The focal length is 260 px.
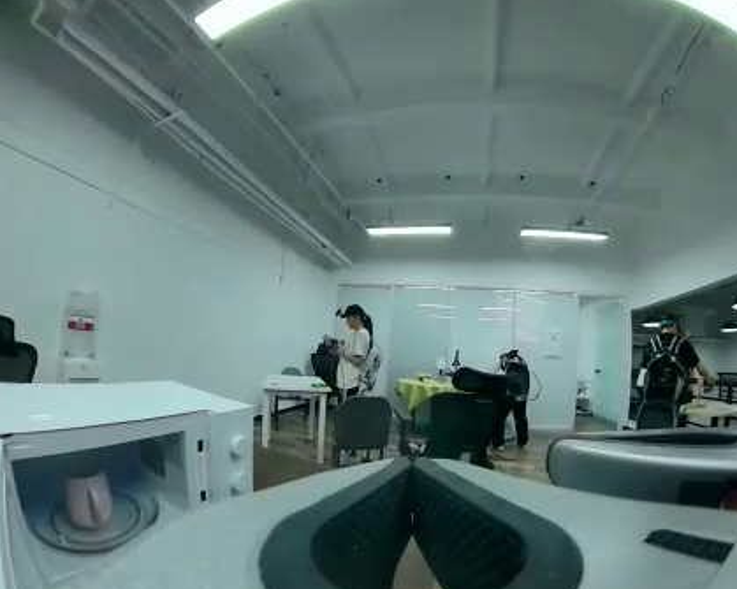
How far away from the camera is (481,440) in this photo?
127.2 cm

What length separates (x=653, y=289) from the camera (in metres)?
2.761

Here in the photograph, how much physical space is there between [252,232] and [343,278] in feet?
6.791

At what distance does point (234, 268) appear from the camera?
3.078 meters

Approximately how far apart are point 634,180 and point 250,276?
533.1cm

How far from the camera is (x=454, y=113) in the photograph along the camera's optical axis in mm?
2538

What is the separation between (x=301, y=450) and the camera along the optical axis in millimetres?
2489

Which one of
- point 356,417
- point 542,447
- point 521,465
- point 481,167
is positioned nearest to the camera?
point 356,417

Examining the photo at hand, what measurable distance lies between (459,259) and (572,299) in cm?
207.6

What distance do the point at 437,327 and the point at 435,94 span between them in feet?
10.825

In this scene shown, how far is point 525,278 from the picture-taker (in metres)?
4.036

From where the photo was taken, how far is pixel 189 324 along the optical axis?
2.471m

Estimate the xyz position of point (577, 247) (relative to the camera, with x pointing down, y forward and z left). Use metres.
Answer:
(-0.946, 3.840, -3.616)

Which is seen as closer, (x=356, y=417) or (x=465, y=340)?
(x=356, y=417)

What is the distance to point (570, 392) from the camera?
132.07 inches

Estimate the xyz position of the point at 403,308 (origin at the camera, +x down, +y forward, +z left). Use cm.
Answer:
(23.8, 457.6, -60.4)

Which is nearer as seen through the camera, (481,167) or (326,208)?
(481,167)

